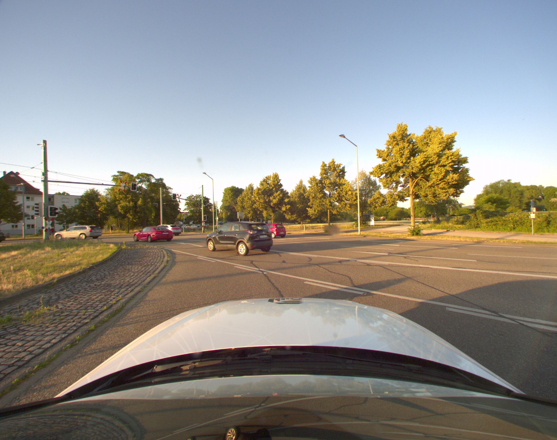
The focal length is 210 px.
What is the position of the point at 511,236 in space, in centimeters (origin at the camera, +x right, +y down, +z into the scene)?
(1744, 135, 1589)

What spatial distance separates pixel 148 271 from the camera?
6.27 meters

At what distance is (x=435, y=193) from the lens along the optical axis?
16946 millimetres

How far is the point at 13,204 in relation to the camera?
34.8 meters

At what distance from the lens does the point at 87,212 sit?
4455cm

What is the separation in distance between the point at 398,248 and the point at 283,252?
21.1 feet

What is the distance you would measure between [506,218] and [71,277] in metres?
32.6

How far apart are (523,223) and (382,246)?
1996 cm

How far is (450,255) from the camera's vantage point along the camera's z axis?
8936mm

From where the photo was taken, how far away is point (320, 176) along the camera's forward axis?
2553 cm

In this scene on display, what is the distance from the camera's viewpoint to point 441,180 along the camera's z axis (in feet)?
52.4

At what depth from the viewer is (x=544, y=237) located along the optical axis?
50.3ft

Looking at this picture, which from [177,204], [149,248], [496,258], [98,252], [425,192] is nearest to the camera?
[496,258]

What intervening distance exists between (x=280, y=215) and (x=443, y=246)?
6632 centimetres

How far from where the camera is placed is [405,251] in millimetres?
10215

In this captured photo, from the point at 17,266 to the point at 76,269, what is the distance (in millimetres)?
2611

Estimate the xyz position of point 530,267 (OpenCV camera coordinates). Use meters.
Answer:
(7.88, 1.52, 6.61)

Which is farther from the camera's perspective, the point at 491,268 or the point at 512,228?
the point at 512,228

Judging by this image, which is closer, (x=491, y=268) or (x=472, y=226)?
(x=491, y=268)

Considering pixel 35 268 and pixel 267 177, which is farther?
pixel 267 177

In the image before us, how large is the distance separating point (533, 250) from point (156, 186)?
56280 millimetres

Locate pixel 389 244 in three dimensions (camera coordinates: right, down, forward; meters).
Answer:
(6.87, 1.65, 13.37)

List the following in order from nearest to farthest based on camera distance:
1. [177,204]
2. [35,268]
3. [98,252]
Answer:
[35,268] < [98,252] < [177,204]
